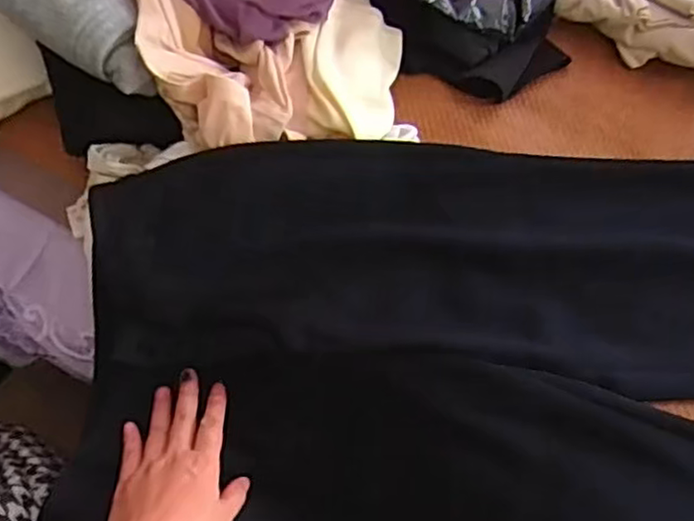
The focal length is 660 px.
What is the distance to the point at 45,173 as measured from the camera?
0.683 meters

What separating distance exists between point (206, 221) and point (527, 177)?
12.62 inches

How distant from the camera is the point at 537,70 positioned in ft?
2.389

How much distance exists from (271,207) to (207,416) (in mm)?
192

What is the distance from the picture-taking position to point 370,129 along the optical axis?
0.659 m

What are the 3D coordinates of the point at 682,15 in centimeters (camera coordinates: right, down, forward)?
(36.2, -26.4, 68.5)

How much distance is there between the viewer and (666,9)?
2.280ft

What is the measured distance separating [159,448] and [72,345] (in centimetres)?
17.1

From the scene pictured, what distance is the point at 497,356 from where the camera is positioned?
56.9 centimetres

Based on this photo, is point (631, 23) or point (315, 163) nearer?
point (315, 163)

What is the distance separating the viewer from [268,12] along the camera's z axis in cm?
64.8

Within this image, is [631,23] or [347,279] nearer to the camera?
[347,279]

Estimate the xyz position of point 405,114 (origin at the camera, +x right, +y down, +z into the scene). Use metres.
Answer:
(0.065, -0.156, 0.712)

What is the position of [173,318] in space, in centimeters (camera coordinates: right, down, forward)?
(-15.3, 5.3, 61.5)

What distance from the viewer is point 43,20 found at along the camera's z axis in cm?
62.0

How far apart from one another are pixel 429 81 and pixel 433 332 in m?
0.303

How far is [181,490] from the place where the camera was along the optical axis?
52.1cm

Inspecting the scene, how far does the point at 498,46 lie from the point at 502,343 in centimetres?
35.9

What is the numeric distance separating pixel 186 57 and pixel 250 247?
0.614 ft

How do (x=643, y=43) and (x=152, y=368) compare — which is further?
(x=643, y=43)

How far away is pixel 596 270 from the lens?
57.4 centimetres
